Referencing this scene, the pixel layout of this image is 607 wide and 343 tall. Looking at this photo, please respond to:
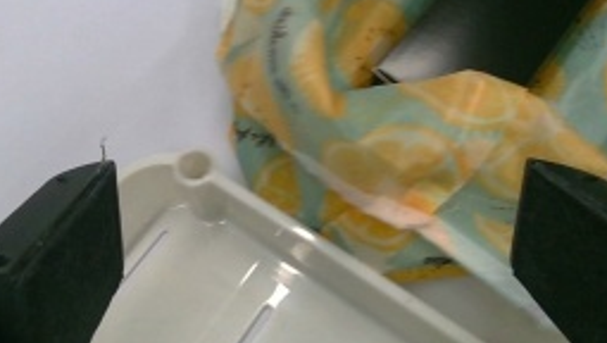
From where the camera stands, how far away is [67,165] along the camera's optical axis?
0.781ft

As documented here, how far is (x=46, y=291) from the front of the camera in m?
0.069

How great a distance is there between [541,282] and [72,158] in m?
0.212

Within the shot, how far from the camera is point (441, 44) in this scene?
0.658 ft

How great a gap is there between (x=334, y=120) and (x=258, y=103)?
1.57 inches

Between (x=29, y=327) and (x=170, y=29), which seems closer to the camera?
(x=29, y=327)

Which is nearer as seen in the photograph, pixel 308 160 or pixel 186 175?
pixel 308 160

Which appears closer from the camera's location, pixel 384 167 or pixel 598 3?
pixel 384 167

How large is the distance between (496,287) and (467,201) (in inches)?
1.04

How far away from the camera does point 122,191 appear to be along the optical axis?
7.76 inches

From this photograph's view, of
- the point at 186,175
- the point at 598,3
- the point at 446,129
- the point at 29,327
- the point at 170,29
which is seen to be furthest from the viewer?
the point at 170,29

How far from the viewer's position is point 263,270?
21.4 cm

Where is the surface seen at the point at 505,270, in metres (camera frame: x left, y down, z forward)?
(-0.060, 0.029, 0.159)

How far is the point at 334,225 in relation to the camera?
181mm

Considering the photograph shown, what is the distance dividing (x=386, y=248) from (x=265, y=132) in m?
0.073

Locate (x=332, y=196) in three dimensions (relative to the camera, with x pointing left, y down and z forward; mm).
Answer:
(-9, 8, 177)

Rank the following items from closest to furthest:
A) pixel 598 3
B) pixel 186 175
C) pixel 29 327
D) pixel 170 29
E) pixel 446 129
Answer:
pixel 29 327 < pixel 446 129 < pixel 186 175 < pixel 598 3 < pixel 170 29

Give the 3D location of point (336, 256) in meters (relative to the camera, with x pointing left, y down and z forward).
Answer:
(-0.011, 0.029, 0.182)

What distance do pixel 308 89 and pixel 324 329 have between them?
0.329ft

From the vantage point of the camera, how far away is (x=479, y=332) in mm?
207

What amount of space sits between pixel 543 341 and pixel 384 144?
114 millimetres

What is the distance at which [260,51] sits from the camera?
174 mm

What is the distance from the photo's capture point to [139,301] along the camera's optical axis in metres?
0.209
